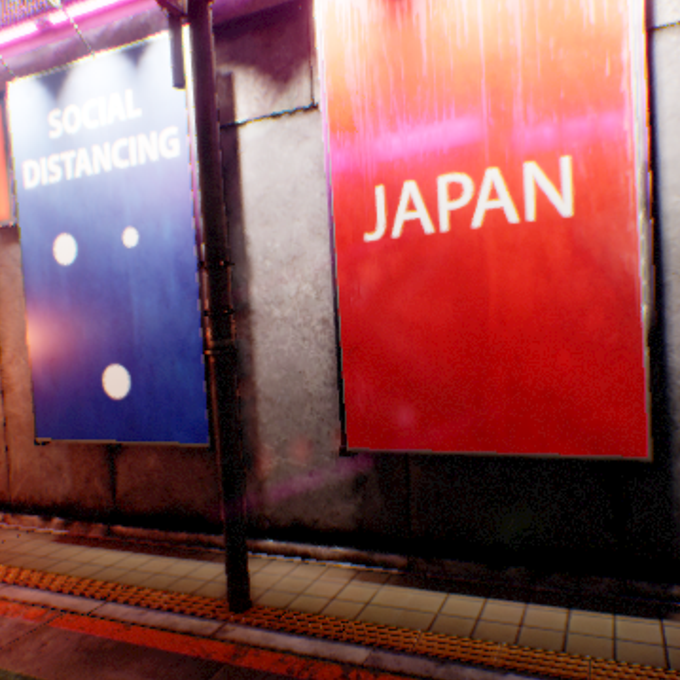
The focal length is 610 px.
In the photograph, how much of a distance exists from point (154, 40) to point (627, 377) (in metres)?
5.73

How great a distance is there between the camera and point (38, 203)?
7.29 m

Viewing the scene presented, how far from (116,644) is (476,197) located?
15.8 feet

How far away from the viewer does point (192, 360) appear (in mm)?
6470

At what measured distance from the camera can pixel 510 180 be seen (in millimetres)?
5054

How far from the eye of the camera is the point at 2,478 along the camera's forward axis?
28.9 feet

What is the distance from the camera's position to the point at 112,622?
542cm

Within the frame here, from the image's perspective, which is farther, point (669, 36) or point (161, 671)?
point (669, 36)

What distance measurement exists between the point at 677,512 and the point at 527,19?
4.33m

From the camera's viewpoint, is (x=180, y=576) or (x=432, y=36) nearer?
(x=432, y=36)

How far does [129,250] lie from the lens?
22.1ft

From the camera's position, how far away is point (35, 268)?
290 inches

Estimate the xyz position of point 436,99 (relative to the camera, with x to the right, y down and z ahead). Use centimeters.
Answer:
(83, -208, 528)

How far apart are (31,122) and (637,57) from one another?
6.52 m

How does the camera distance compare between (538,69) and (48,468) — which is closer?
(538,69)

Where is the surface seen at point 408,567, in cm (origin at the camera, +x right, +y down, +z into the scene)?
(69, 232, 615)

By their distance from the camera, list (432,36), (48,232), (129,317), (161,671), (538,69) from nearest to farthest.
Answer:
(161,671)
(538,69)
(432,36)
(129,317)
(48,232)

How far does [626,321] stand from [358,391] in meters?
2.35

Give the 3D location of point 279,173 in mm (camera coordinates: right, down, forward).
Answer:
(-671, -1828, 6690)

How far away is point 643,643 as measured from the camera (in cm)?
455

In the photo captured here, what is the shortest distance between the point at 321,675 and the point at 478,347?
2.85 m

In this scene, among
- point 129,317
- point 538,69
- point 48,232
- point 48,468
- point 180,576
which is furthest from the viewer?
point 48,468

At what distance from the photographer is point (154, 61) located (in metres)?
6.48
